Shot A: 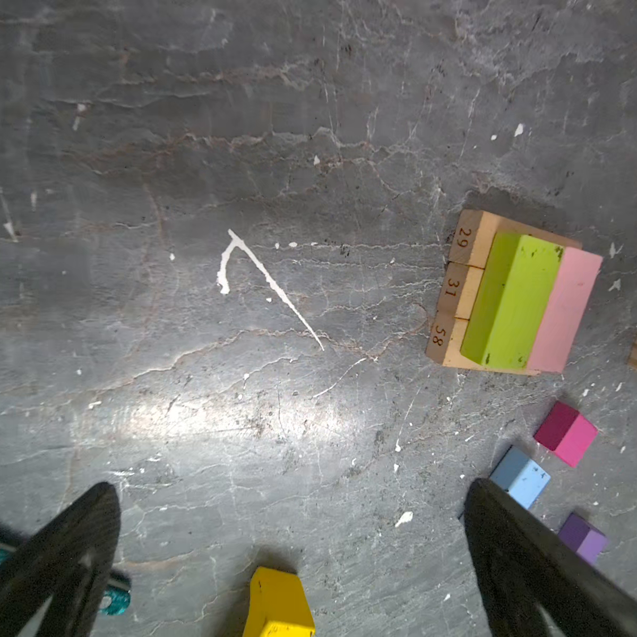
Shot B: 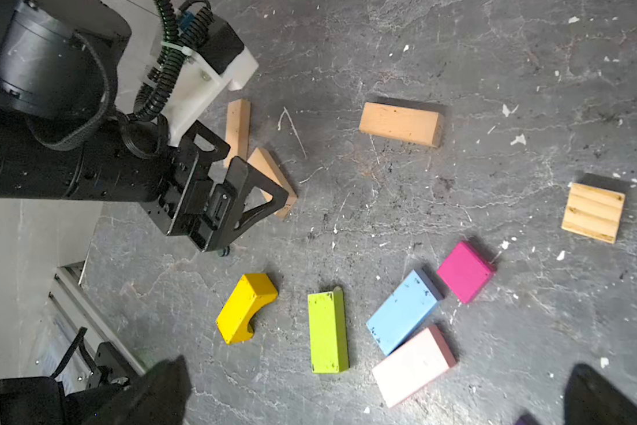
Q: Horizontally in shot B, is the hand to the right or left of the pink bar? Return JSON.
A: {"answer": "left"}
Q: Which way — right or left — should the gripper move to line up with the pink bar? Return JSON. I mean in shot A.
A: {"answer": "right"}
